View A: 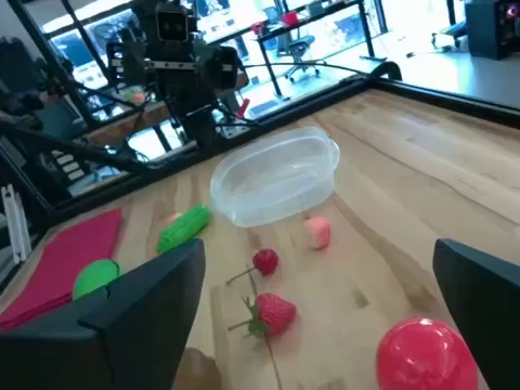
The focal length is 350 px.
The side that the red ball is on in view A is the right.
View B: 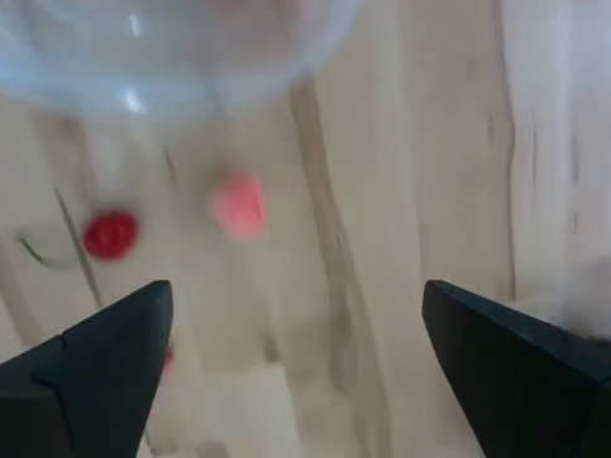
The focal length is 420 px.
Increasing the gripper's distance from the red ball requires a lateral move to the right.
